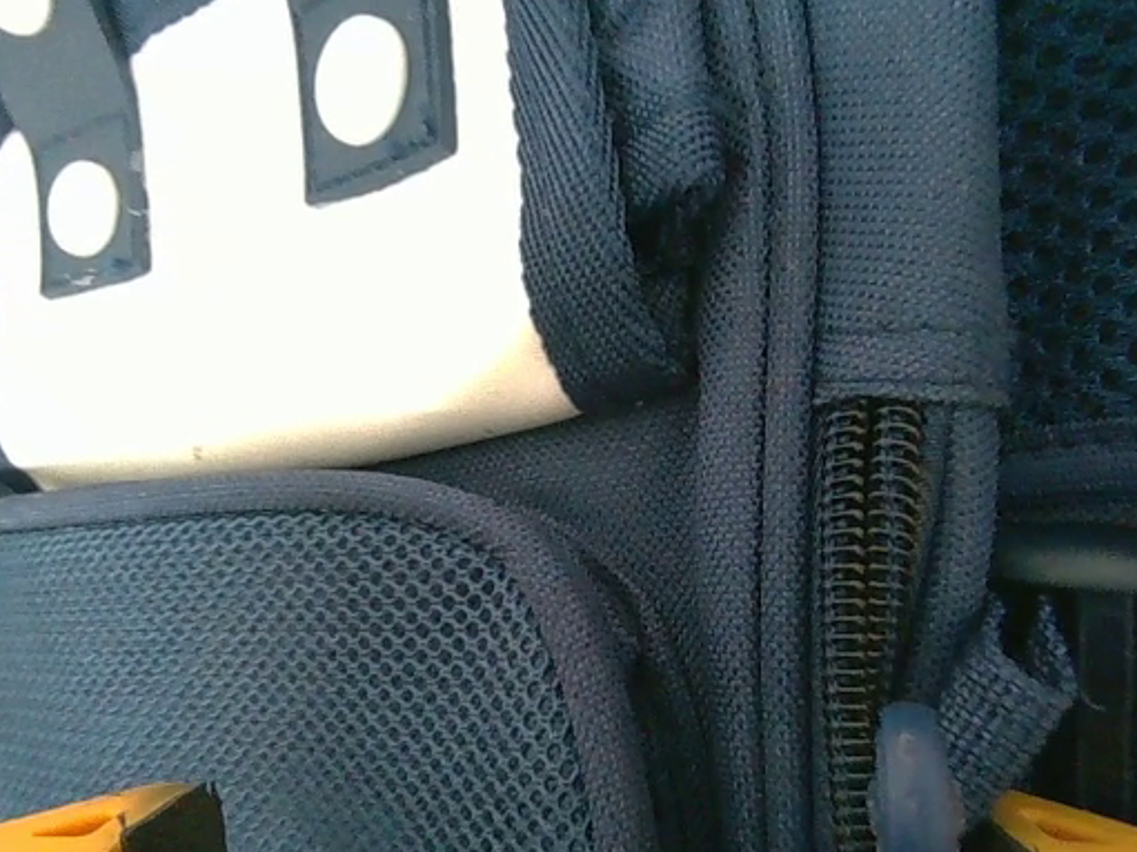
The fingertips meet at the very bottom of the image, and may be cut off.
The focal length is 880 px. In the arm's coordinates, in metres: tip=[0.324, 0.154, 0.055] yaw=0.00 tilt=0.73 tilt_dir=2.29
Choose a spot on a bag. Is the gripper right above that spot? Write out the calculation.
Bag: pixel (606, 710)
Where the gripper would land: (566, 826)
Gap right in the picture ≈ 0.008 m
Gap up in the picture ≈ 0.014 m
Picture right, in the arm's axes = (cos(yaw), sin(yaw)) = (cos(0.00), sin(0.00)) = (1.000, 0.000)
Picture up, in the arm's axes = (-sin(yaw), cos(yaw)) = (0.000, 1.000)
Move = gap right · picture right + gap up · picture up = 0.008 · (1.000, 0.000) + 0.014 · (0.000, 1.000) = (0.008, 0.014) m
New position = tip + move = (0.324, 0.154) + (0.008, 0.014) = (0.332, 0.168) m
Distance to move = √(0.008² + 0.014²) = 0.016 m
Lined up (within 0.02 m)? 0.016 < 0.02, so yes
